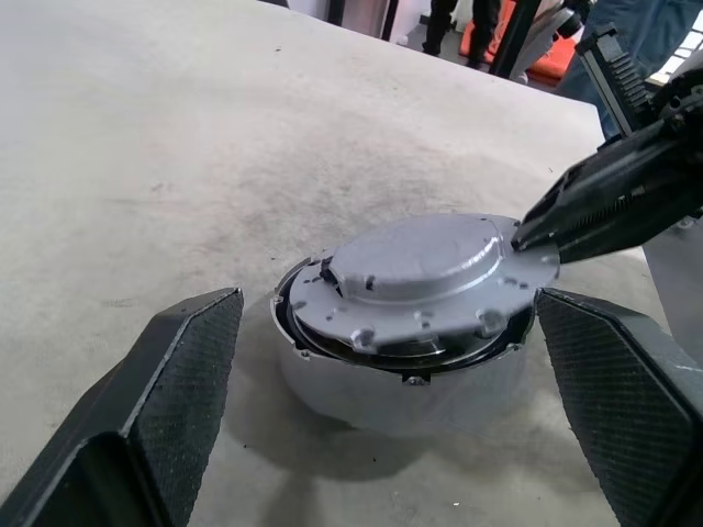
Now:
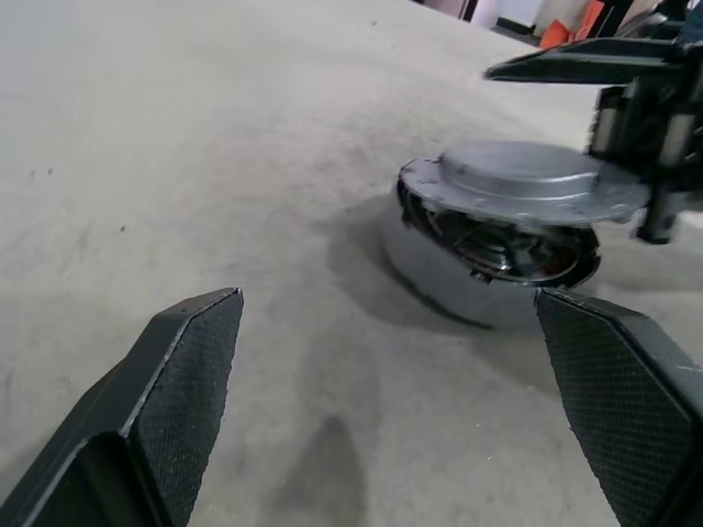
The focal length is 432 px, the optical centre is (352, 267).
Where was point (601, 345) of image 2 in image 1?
on the gripper
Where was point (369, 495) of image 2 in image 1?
out of view
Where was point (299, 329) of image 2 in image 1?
hidden
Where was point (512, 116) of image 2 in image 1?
[428, 146]
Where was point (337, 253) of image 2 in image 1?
hidden
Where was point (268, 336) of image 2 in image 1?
hidden
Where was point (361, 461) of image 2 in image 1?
out of view
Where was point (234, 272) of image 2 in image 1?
hidden
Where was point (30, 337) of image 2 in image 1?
out of view
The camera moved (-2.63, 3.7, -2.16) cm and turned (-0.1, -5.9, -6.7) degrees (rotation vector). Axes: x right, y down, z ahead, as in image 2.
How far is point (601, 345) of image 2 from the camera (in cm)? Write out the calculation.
Same point in image 1: it moves with the camera, so can't triangulate
Depth ≈ 7.7 cm
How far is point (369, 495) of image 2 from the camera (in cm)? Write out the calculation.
Same point in image 1: out of view, so can't triangulate
Depth ≈ 11.6 cm
